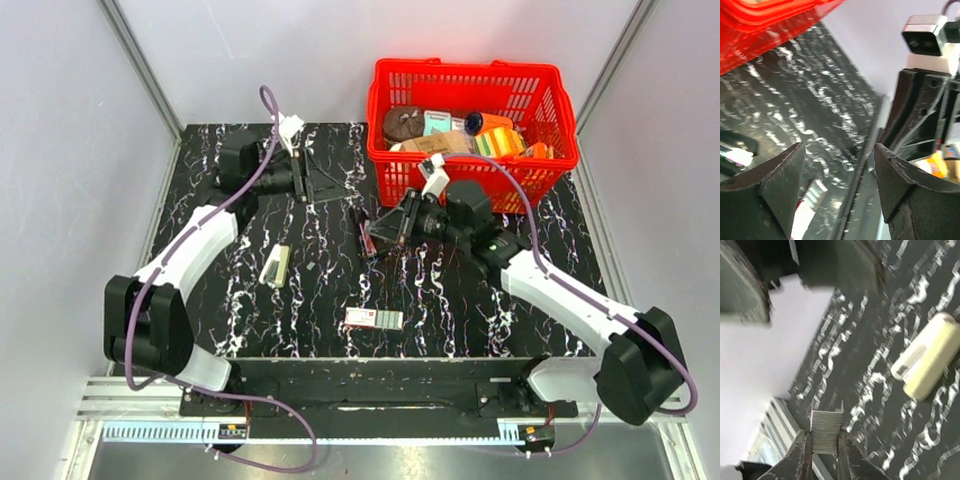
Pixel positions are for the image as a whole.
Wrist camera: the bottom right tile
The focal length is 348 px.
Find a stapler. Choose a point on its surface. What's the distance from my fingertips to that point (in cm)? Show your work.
Where the fingertips would meet: pixel (827, 440), depth ≈ 14.9 cm
Stapler: pixel (934, 358), depth ≈ 41.3 cm
Forward = object depth - fingertip depth = 41.3 - 14.9 = 26.4 cm
Right of the fingertips ≈ 12.5 cm
Down from the fingertips ≈ -6.3 cm
Straight-line distance = √(forward² + right² + down²) = √(26.4² + 12.5² + (-6.3)²) = 29.9 cm
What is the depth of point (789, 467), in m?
0.099
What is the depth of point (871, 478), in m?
0.091
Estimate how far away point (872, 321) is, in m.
0.575
